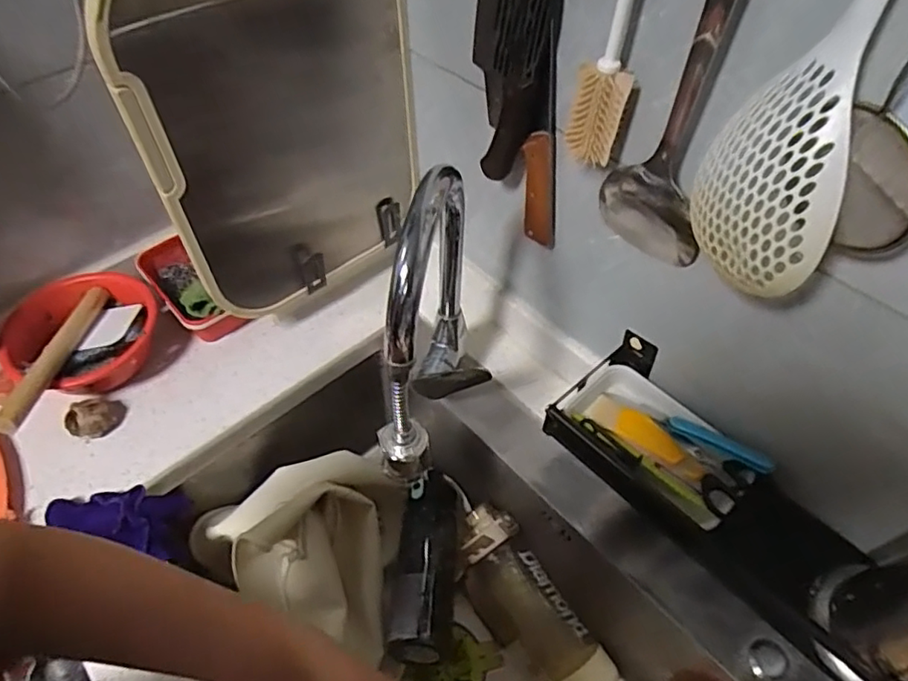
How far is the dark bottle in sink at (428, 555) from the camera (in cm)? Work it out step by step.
Edge pixels: (434, 469), (418, 664)
Physical size ≈ 25.2 cm
Apparent size = √((434 - 418)² + (664 - 469)²) = 196 px
Focal length ≈ 580 px
Depth = focal length × physical size / apparent size = 580 × 25.2 / 196 = 74.6 cm
